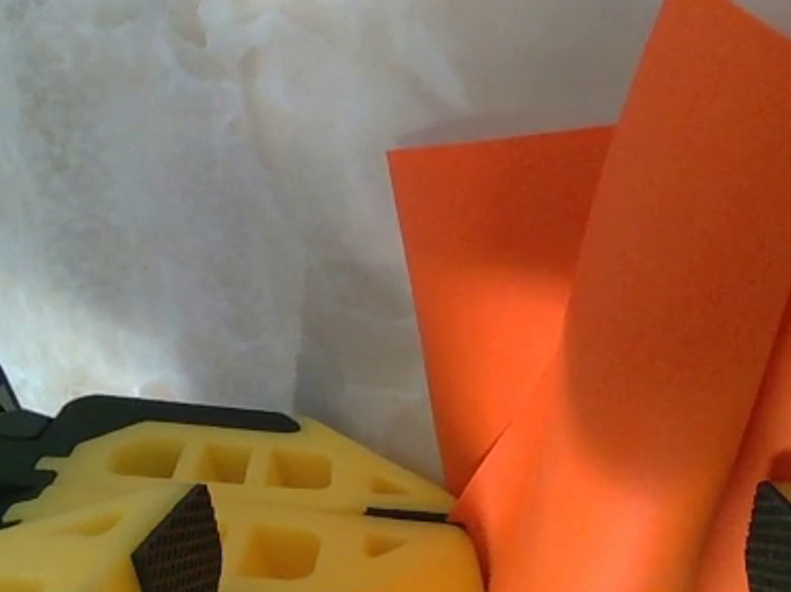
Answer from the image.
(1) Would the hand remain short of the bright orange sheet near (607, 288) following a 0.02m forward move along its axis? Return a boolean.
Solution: false
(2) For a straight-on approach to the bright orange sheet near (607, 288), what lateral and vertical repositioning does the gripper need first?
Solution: right by 0.013m, up by 0.026m
